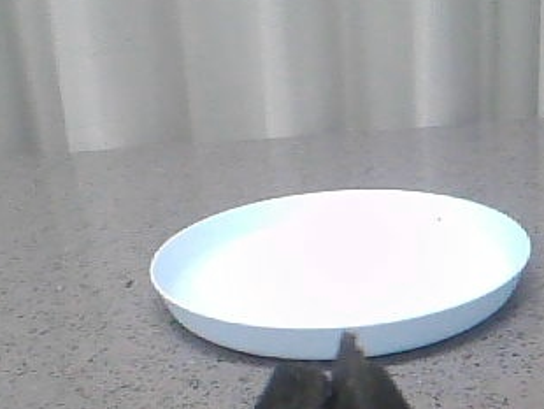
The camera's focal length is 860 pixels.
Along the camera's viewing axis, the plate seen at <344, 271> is 0.44 m out.
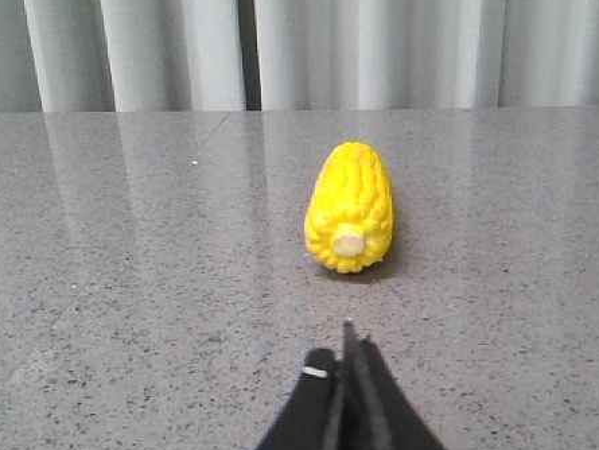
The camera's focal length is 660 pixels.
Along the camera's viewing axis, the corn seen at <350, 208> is 0.36 m out.
